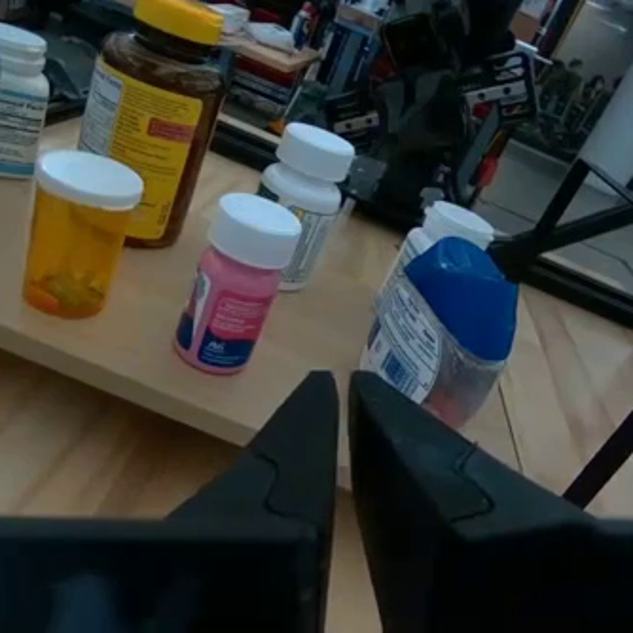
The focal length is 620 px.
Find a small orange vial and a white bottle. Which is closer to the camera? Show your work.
Small orange vial: at (88, 188), depth ≈ 25.5 cm
White bottle: at (19, 46), depth ≈ 34.4 cm
Depths: 25.5 < 34.4
Answer: small orange vial
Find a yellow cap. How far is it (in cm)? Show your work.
Position in the image: (167, 10)
Edges: (137, 2), (220, 29)
Size in pixels = √((220 − 137)² + (29 − 2)²) = 87 px
Physical size ≈ 4.4 cm
Depth = focal length × physical size ÷ size in pixels = 620 × 4.4 ÷ 87 = 31.4 cm
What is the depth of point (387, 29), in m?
0.54
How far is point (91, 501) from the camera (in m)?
0.26
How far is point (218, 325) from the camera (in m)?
0.28
